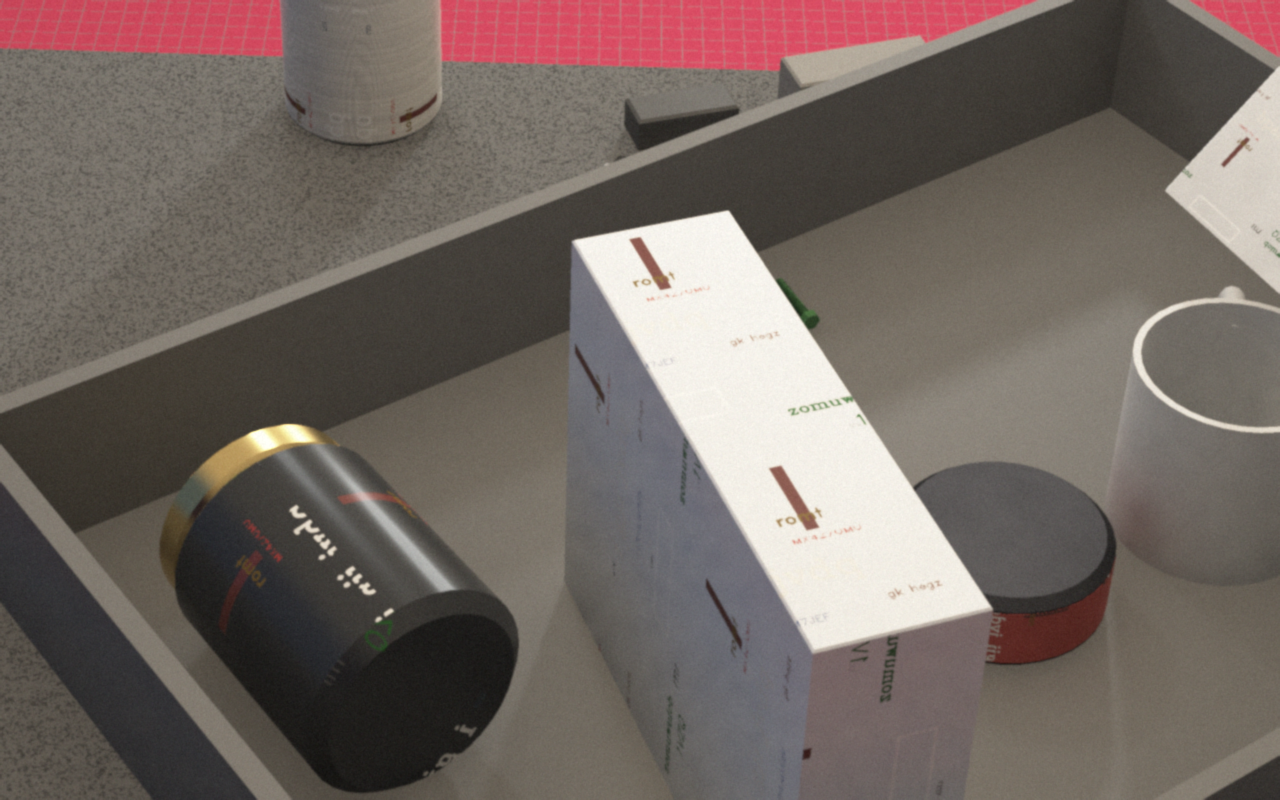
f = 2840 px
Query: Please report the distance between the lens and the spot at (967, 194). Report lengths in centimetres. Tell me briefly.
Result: 130.6cm or so.
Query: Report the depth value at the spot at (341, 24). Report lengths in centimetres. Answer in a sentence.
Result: I'd estimate 127.8cm.
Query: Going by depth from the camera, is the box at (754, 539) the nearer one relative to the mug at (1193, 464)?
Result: Yes.
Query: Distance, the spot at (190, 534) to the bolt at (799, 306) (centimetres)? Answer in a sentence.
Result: The distance is about 32.7cm.
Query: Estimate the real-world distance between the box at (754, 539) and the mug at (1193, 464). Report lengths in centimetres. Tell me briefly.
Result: About 26.6cm.
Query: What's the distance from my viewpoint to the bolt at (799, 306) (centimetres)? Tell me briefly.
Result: 122.7cm or so.
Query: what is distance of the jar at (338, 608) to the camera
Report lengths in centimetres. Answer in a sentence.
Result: The depth is 96.3cm.
